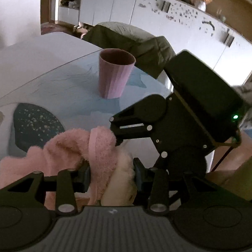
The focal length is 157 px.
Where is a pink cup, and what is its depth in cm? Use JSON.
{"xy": [115, 73], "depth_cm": 30.8}
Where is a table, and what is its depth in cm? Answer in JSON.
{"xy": [9, 68], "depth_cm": 39.3}
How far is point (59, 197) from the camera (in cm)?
6.8
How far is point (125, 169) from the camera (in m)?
0.127
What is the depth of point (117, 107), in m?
0.365
